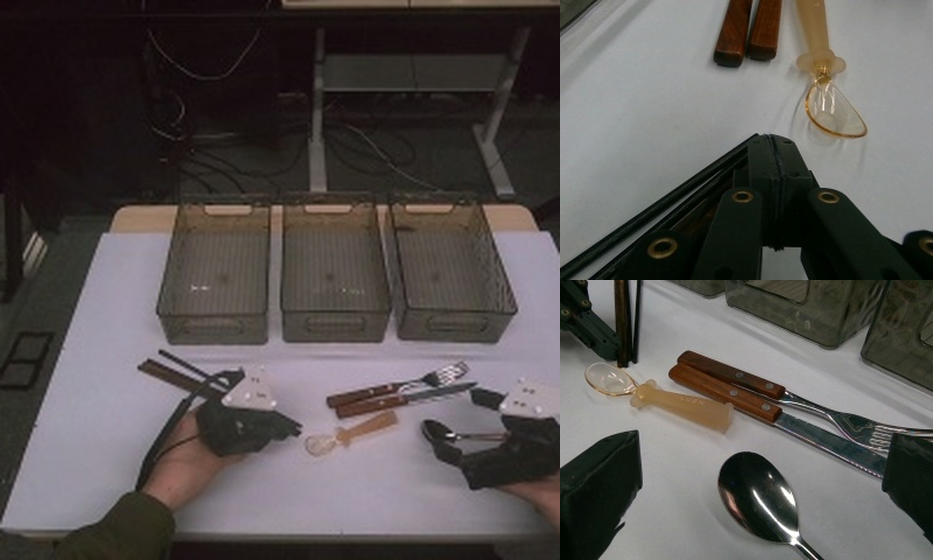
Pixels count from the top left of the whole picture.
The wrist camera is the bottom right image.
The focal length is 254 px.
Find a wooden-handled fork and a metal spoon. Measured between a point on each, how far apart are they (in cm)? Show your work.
Wooden-handled fork: pixel (862, 423), depth ≈ 16.6 cm
Metal spoon: pixel (757, 496), depth ≈ 12.7 cm
Offset across the image ≈ 8.1 cm
Depth offset = 16.6 - 12.7 = 3.9 cm
Distance = √(offset across the image² + depth offset²) = √(8.1² + 3.9²) = 9.0 cm
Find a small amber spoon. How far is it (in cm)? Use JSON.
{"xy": [676, 403], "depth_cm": 18.1}
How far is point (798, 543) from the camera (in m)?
0.122
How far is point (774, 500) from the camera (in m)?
0.129
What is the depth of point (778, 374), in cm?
20.7
